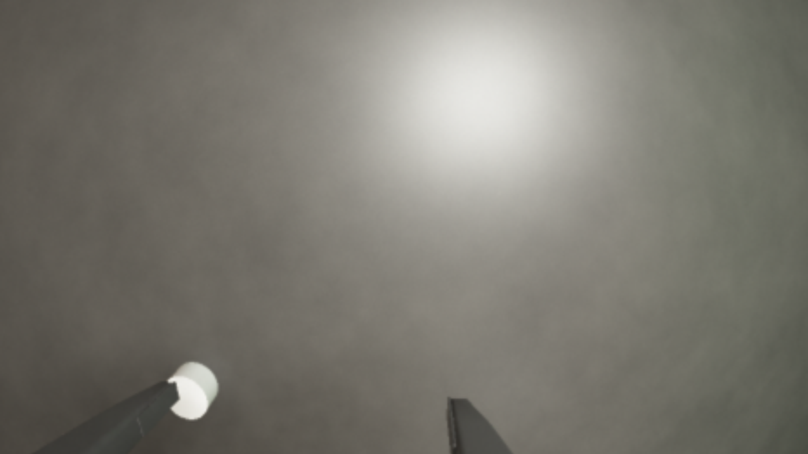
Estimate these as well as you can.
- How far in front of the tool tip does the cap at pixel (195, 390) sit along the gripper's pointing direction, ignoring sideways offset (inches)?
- Around 1.9 inches to go.
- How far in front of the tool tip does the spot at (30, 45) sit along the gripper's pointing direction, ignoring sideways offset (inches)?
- Around 2.2 inches to go.
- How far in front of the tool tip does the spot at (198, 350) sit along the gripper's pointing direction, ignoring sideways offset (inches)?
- Around 2.6 inches to go.
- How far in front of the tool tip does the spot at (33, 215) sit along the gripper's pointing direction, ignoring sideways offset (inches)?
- Around 2.2 inches to go.
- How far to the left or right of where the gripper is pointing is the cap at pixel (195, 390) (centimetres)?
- Probably 7.5 centimetres to the left.
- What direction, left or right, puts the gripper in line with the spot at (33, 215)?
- Left, I think.
